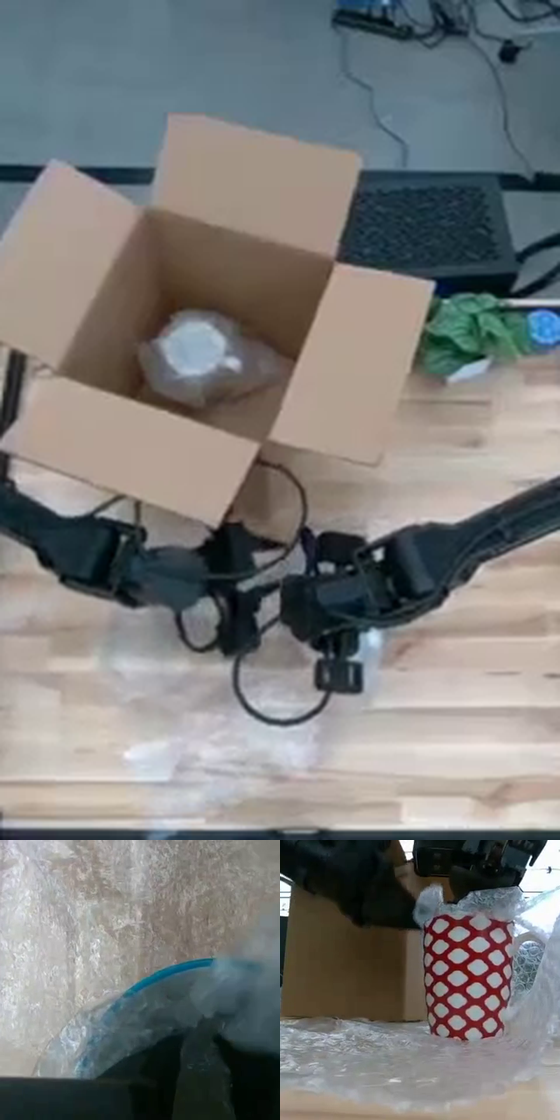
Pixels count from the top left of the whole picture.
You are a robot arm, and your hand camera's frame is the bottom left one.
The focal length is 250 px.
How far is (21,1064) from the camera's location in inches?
7.43

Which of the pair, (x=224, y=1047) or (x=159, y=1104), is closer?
(x=159, y=1104)

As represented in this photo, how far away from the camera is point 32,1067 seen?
0.609 feet

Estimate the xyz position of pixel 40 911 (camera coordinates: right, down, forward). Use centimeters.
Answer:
(-7.3, -5.1, 19.8)

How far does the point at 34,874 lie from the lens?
20.4 centimetres

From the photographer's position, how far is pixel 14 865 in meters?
0.21

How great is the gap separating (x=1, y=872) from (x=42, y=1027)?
4.97 inches

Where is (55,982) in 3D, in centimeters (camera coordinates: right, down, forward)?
(-6.0, 0.2, 19.0)

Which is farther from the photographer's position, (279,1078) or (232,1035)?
(232,1035)

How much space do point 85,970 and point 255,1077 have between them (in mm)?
143

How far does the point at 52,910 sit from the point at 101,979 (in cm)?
6.6

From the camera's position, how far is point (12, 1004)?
19.6cm

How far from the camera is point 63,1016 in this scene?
7.28 inches

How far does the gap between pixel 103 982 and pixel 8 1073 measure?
0.09 metres

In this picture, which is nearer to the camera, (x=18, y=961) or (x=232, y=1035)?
(x=232, y=1035)

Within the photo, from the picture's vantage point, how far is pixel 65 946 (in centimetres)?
19.1

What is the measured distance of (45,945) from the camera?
7.66 inches
